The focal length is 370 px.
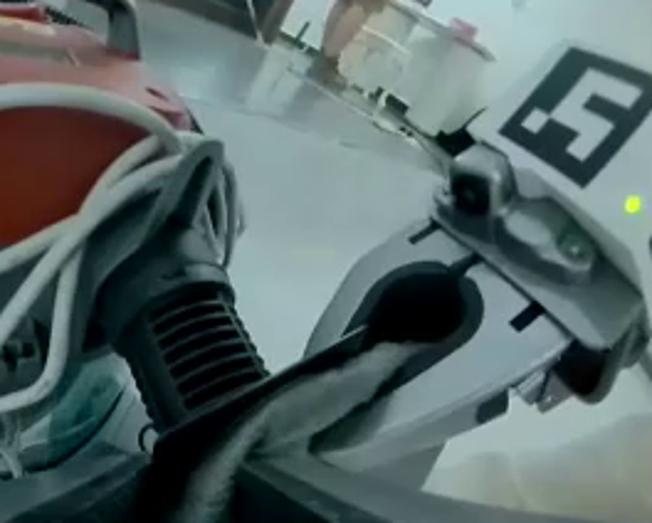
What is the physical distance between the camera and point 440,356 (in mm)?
141

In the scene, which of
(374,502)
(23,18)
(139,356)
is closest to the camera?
(374,502)

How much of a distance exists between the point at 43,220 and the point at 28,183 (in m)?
0.015

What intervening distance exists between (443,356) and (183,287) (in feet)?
0.316

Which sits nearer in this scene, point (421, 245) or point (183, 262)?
point (183, 262)

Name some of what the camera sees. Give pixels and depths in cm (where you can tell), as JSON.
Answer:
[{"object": "white cable", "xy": [28, 220]}, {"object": "narrow grey fabric strip", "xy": [201, 489], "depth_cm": 8.8}]

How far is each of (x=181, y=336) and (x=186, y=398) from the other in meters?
0.021

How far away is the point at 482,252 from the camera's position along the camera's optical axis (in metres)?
0.162

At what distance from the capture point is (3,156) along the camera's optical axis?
0.084 m

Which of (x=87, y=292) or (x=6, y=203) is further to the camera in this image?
(x=87, y=292)

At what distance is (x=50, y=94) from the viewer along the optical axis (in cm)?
8.0

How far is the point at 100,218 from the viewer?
0.107 m

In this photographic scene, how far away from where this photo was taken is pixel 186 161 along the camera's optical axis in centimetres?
12.1

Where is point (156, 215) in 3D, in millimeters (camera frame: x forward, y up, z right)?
(123, 17, -59)

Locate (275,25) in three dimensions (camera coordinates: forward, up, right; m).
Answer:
(2.430, 1.657, -0.251)

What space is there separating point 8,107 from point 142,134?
0.047m

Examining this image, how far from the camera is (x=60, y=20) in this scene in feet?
0.757

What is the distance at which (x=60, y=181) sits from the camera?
0.101m
